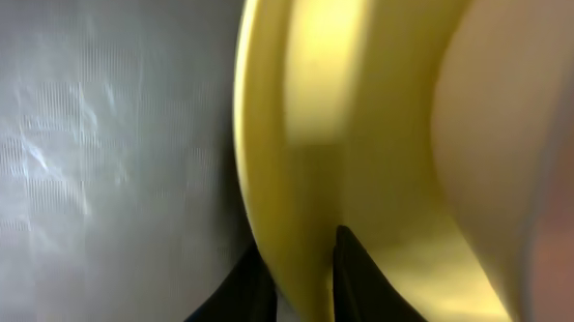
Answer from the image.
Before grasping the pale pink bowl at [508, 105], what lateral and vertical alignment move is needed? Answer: Right by 6 cm, up by 4 cm.
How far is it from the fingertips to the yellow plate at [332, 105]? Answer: 4 cm.
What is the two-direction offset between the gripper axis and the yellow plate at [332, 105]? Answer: Right by 1 cm, up by 4 cm.
